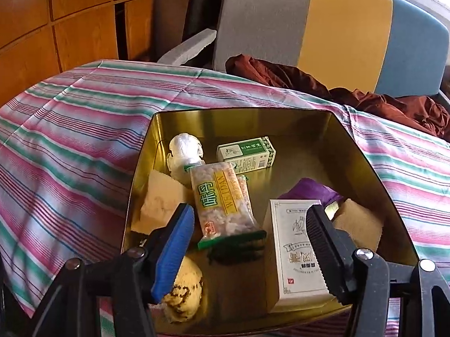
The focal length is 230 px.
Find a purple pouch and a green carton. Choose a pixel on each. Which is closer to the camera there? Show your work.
Purple pouch: at (306, 191), depth: about 25.3 cm
Green carton: at (247, 153), depth: about 28.9 cm
Comparison: 25.3 < 28.9
Answer: purple pouch
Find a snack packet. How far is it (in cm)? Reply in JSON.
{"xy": [223, 204], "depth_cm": 21.1}
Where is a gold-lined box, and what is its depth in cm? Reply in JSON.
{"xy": [350, 166], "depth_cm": 30.1}
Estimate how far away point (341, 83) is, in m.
0.926
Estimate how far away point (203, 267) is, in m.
0.202
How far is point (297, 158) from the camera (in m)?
0.335
